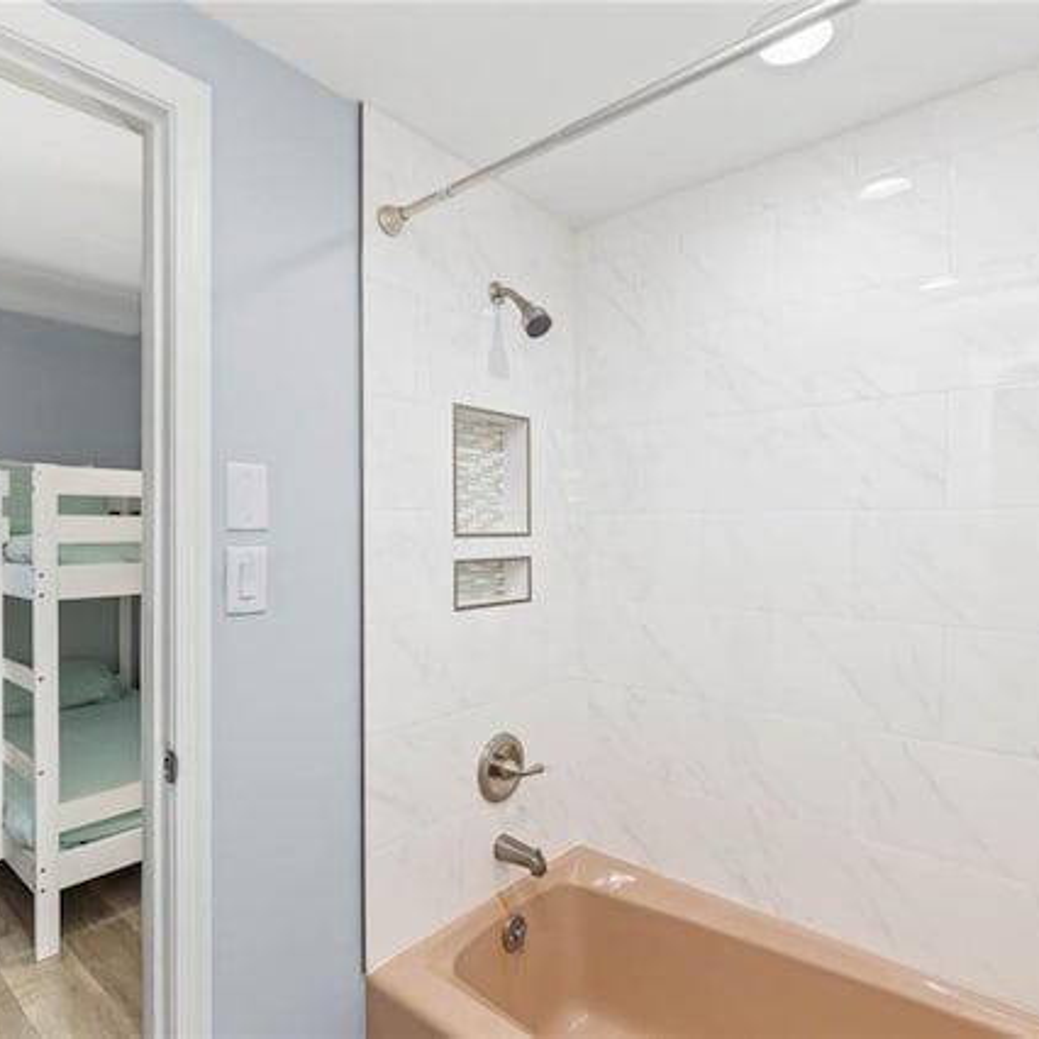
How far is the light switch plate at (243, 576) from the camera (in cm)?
128.3
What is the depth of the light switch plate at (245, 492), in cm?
128.5
